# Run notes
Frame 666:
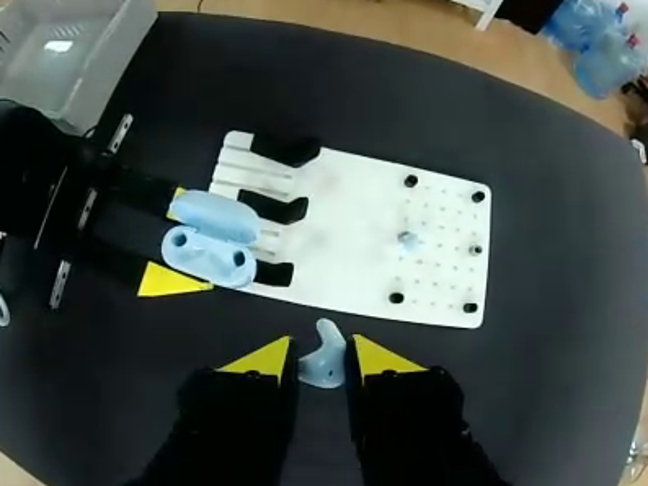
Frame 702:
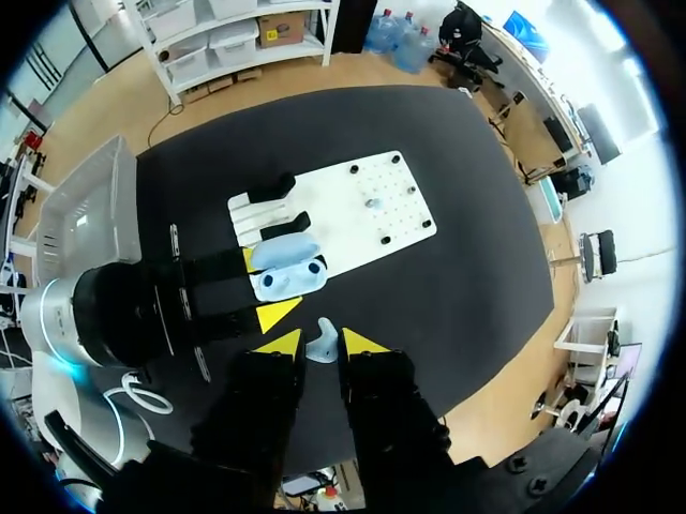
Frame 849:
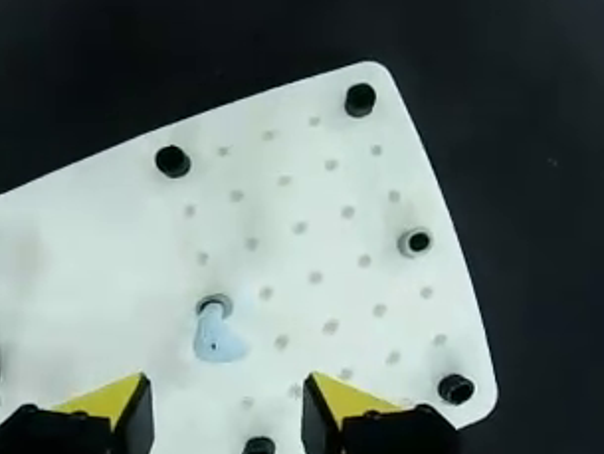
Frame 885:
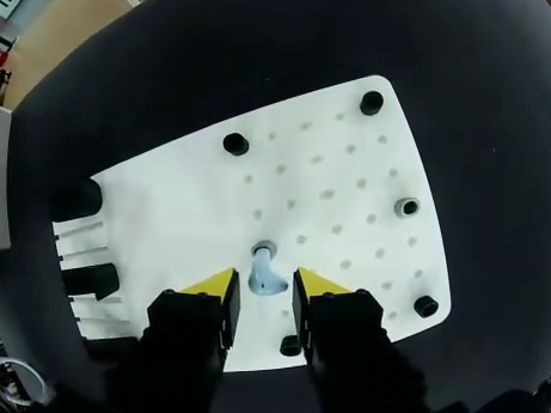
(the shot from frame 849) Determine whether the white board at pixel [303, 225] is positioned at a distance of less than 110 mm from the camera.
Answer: No
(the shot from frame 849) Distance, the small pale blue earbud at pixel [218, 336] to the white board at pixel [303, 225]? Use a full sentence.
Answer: The actual distance between the small pale blue earbud at pixel [218, 336] and the white board at pixel [303, 225] is close to 57 mm.
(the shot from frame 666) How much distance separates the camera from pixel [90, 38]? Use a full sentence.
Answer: The camera sees pixel [90, 38] at a depth of 368 mm.
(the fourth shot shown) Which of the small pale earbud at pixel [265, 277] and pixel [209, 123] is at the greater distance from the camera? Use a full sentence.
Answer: Out of the small pale earbud at pixel [265, 277] and pixel [209, 123], the one further from the camera is pixel [209, 123].
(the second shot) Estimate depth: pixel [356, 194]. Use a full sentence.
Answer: The depth at pixel [356, 194] is 335 mm.
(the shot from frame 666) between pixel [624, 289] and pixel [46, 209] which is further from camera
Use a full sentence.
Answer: Of pixel [624, 289] and pixel [46, 209], the more distant from the viewpoint is pixel [624, 289].
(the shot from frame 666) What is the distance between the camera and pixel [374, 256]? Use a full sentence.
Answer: The range from the camera to pixel [374, 256] is 330 mm.
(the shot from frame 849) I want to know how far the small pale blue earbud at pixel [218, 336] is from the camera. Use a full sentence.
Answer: The small pale blue earbud at pixel [218, 336] lies at roughly 128 mm from the camera.
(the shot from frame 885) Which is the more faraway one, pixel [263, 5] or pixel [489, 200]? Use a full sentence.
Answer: Between pixel [263, 5] and pixel [489, 200], the object deeper in the scene is pixel [263, 5].
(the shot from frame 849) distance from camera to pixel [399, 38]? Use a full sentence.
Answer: The camera sees pixel [399, 38] at a depth of 180 mm.
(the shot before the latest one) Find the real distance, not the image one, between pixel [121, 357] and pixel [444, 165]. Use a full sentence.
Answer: Pixel [121, 357] and pixel [444, 165] sit about 157 mm from each other.
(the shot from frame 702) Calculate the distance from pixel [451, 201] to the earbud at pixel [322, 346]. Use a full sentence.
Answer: Going straight from pixel [451, 201] to the earbud at pixel [322, 346] covers 373 mm.
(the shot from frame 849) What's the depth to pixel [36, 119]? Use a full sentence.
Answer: Pixel [36, 119] appears at a camera distance of 177 mm.
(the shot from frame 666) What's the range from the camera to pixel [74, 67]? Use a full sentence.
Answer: The depth of pixel [74, 67] is 358 mm.
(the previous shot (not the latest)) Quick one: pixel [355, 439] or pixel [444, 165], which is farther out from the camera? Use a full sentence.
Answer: Between pixel [355, 439] and pixel [444, 165], the one that lies farther from the camera is pixel [444, 165].
